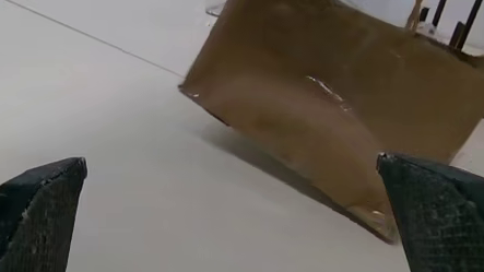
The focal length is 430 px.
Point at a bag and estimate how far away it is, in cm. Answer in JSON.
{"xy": [333, 104], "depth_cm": 30.2}
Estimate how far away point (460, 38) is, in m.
0.459
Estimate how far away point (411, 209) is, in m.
0.088
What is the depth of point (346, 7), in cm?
28.7
